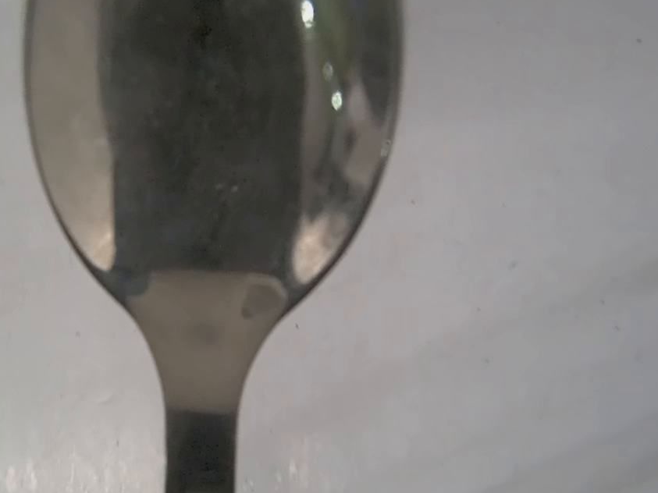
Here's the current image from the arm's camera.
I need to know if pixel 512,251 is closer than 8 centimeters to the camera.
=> no
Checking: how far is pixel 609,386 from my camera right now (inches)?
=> 8.4 inches
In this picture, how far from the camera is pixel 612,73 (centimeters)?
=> 19.2 centimeters
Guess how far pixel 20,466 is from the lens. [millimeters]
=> 164 millimeters
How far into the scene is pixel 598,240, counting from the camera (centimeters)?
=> 20.2 centimeters
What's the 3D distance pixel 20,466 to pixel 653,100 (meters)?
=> 0.240 meters
